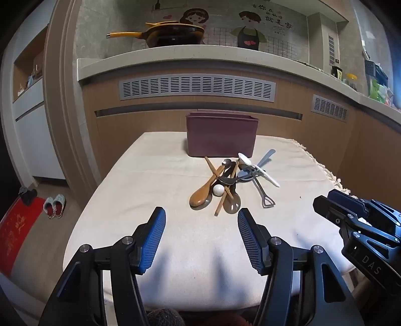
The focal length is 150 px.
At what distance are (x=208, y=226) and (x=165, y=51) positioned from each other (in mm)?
523

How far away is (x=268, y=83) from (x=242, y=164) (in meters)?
0.352

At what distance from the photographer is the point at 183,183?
0.312 meters

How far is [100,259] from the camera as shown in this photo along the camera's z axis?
61 mm

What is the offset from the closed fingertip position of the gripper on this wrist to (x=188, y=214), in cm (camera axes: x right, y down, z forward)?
(-2.1, 3.8, 11.6)

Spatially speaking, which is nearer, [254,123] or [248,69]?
[254,123]

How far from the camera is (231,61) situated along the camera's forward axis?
0.413m

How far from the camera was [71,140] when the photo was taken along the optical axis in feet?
1.464

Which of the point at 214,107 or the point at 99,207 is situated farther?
the point at 214,107

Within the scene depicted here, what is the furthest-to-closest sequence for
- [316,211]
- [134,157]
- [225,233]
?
[134,157] → [225,233] → [316,211]

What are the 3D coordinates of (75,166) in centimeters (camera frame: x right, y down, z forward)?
(-54.6, -1.2, 50.3)

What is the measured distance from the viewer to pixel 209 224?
0.751ft

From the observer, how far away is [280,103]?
1.650ft

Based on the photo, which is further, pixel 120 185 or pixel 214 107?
pixel 214 107

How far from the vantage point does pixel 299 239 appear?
19.4 centimetres

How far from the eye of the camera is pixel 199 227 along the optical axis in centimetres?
22.4

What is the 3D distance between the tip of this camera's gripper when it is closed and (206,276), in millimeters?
100

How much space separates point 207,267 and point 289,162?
369mm

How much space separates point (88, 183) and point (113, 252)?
0.696 meters

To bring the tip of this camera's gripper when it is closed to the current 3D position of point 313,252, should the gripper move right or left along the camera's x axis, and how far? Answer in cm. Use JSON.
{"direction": "right", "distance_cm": 6.3}

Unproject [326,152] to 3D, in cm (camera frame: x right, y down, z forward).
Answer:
(65.4, -9.2, 60.4)

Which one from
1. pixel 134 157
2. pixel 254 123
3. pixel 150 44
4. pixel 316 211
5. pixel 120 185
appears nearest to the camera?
pixel 316 211

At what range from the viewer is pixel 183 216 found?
0.241 meters

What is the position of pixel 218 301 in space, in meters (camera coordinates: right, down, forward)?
(0.020, 0.151, 0.127)

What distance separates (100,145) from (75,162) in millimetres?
150

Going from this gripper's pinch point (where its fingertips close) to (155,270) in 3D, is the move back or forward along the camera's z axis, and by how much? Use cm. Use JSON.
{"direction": "forward", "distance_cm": 2.8}

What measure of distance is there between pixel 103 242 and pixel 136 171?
7.52 inches
